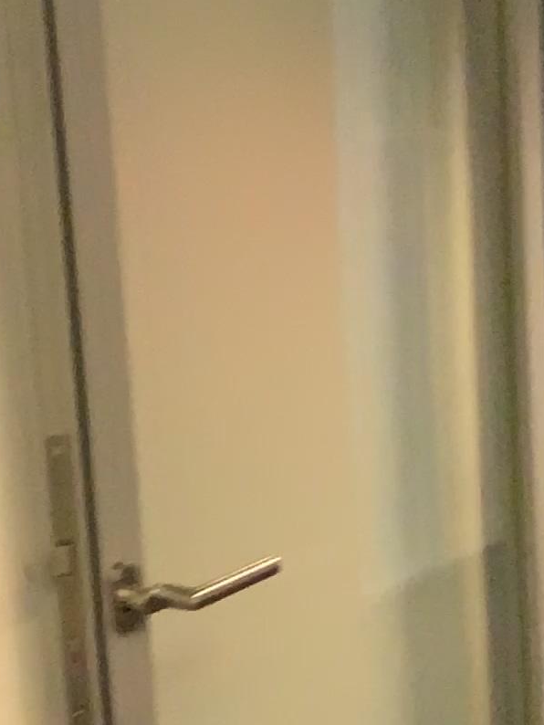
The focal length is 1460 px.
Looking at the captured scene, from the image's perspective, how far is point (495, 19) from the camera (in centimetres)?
197

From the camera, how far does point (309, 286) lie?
188 centimetres

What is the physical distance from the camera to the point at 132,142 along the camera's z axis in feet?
5.33

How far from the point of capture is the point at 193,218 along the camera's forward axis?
171 cm

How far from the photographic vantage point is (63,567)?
1.38m

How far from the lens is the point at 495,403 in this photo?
2154 millimetres

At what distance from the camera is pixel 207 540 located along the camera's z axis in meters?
1.76

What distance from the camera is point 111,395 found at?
1495mm
